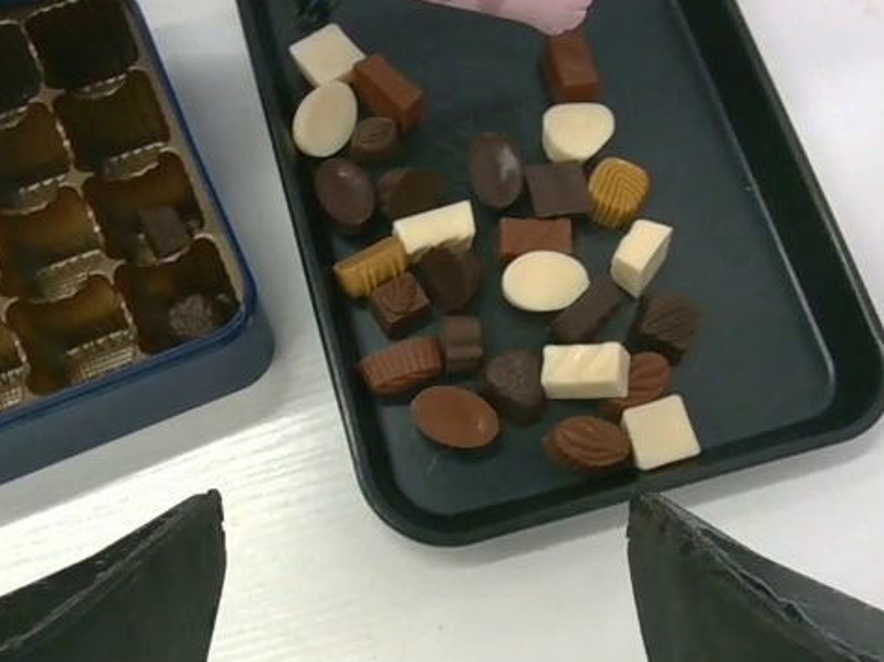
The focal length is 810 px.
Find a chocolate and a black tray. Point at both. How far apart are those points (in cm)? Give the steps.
Chocolate: pixel (455, 416), depth ≈ 34.0 cm
Black tray: pixel (784, 370), depth ≈ 37.4 cm
Difference across the image ≈ 15.5 cm
Depth difference = 37.4 - 34.0 = 3.4 cm
Distance = sqrt(difference across the image^2 + depth difference^2) = sqrt(15.5^2 + 3.4^2) = 15.9 cm
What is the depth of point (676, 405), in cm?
34.6
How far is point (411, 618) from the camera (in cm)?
33.4
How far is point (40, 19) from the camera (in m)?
0.347
